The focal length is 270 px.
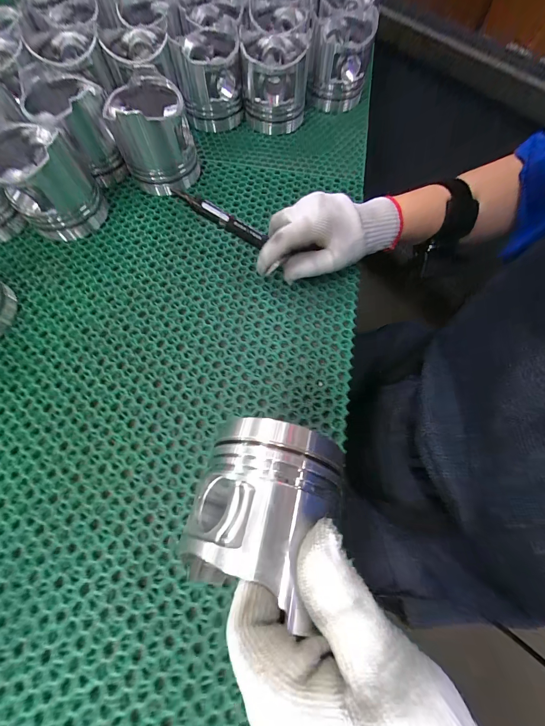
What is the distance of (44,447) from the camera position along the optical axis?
0.242 meters

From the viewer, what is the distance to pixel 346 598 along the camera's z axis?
11.3 centimetres

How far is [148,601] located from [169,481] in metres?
0.084

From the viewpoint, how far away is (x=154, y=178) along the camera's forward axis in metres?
0.337

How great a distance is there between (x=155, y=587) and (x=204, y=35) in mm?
635

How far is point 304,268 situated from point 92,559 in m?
0.312

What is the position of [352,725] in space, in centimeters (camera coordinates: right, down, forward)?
(2.8, 12.6, 9.4)

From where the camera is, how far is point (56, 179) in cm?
28.7

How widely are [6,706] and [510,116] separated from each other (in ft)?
3.068

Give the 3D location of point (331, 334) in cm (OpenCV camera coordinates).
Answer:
(6.3, -3.0, 28.9)

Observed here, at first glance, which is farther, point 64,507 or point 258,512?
point 64,507

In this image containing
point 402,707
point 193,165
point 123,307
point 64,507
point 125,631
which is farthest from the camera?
point 193,165

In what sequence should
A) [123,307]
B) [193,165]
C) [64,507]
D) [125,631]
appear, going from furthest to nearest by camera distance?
[193,165] > [123,307] > [64,507] > [125,631]

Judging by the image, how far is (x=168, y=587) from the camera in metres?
0.208

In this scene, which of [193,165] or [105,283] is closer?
[105,283]

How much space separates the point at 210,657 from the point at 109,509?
132 millimetres

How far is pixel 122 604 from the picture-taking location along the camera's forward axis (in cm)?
20.3

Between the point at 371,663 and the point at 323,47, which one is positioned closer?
the point at 371,663

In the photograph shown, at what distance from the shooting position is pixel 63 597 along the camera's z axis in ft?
0.670

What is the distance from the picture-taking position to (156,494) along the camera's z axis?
9.09 inches

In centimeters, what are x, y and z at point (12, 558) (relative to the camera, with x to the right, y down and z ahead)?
(-20.4, 15.4, 21.3)

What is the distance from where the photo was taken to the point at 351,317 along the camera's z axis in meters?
0.295

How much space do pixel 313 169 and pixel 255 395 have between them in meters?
0.336
